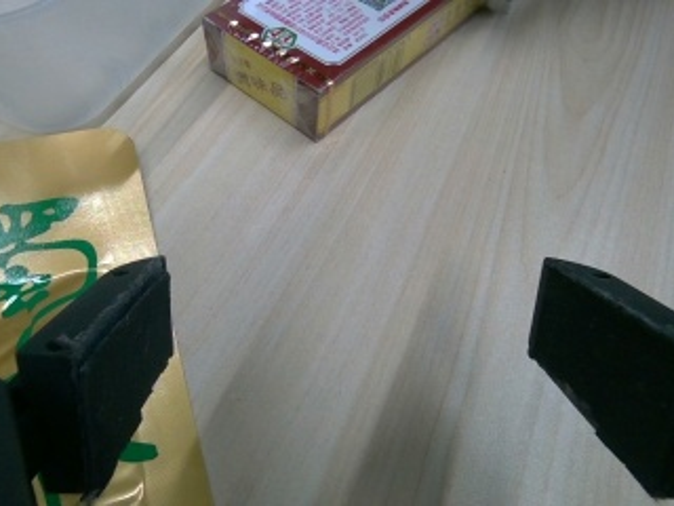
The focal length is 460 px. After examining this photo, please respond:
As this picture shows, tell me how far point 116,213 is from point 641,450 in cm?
14.2

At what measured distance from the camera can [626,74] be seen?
201mm

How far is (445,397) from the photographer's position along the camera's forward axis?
12.6 cm

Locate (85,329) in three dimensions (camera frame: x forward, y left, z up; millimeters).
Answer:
(63, 36, -11)

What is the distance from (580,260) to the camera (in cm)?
15.1

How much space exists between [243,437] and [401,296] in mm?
60

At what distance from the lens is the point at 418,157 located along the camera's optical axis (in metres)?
0.168

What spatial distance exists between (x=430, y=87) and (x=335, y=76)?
52 millimetres

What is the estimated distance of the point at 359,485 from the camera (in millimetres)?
113

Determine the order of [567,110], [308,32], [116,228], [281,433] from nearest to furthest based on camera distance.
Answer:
[281,433] < [116,228] < [308,32] < [567,110]

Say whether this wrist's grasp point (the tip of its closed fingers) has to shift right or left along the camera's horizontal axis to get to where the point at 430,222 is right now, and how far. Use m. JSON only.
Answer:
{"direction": "right", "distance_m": 0.027}

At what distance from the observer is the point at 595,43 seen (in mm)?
211

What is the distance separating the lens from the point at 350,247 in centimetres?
14.6

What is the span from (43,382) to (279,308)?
3.09 inches

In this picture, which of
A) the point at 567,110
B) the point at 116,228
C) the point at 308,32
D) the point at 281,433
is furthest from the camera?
the point at 567,110

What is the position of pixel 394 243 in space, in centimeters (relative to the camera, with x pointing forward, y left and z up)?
(14.9, -1.8, 0.3)

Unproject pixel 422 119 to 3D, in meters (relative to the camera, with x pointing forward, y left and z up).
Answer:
(0.178, -0.033, 0.052)

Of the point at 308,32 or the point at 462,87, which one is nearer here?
the point at 308,32

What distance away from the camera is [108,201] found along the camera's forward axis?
0.142m

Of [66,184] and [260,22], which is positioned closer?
[66,184]

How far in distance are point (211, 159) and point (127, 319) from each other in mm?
99

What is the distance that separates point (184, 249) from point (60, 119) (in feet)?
0.215

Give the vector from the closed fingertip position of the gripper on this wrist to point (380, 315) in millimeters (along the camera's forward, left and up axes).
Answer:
(23, -9, -12)

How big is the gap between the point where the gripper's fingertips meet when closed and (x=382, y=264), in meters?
0.033

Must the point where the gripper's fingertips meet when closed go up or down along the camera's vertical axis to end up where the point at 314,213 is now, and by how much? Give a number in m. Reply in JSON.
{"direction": "up", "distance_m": 0.019}

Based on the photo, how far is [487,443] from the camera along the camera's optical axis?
0.121m

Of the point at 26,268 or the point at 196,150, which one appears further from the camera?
the point at 196,150
